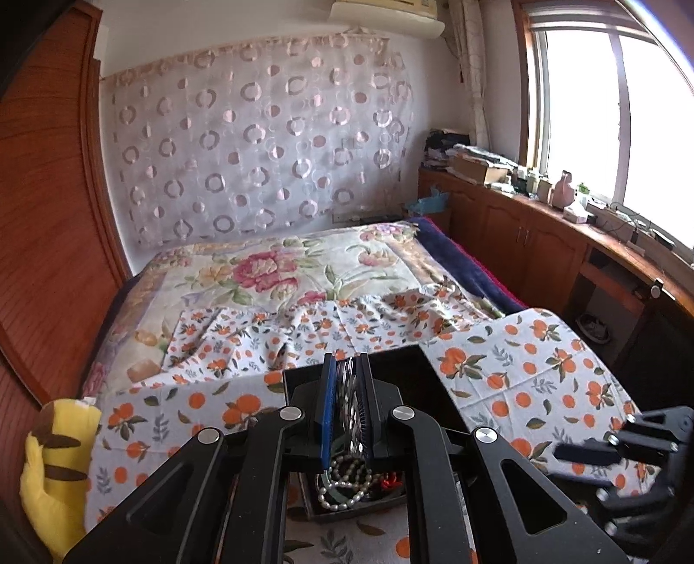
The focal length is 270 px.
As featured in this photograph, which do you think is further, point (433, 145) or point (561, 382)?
point (433, 145)

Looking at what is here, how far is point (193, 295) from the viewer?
866mm

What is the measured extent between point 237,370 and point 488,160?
170.9 centimetres

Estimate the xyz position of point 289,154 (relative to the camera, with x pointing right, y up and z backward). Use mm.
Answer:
(-404, 991, -1661)

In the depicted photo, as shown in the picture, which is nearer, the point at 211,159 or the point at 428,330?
the point at 428,330

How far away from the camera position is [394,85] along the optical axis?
1.526 m

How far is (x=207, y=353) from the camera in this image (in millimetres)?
553

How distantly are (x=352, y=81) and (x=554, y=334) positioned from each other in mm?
1973

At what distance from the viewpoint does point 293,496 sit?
0.171m

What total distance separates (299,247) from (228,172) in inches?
39.04

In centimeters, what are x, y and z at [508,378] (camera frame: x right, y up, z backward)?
(18.8, -9.8, -25.9)

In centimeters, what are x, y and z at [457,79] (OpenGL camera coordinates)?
(93.8, 182.8, -155.5)

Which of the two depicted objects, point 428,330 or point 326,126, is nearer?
point 428,330

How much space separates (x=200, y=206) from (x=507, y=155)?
227.4 cm

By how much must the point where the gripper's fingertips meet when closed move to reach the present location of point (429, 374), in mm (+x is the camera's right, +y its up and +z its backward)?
(73, -35, -89)

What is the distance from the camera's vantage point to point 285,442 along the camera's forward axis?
2.78 inches

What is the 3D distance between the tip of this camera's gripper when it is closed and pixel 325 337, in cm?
58.1

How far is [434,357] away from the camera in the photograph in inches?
11.59

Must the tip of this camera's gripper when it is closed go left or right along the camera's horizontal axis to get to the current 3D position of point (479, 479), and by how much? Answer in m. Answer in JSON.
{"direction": "right", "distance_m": 0.036}

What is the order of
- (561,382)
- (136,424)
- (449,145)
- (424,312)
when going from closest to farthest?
1. (136,424)
2. (561,382)
3. (424,312)
4. (449,145)

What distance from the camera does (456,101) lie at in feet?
5.501

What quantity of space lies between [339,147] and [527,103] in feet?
4.667

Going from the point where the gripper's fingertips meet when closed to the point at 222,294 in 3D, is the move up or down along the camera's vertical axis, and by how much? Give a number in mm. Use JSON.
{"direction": "up", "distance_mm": 38}

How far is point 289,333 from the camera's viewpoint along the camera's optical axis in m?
0.690

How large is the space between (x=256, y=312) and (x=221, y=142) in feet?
4.581

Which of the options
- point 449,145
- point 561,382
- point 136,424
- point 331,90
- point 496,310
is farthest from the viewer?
point 449,145

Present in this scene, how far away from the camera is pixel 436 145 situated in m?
1.775
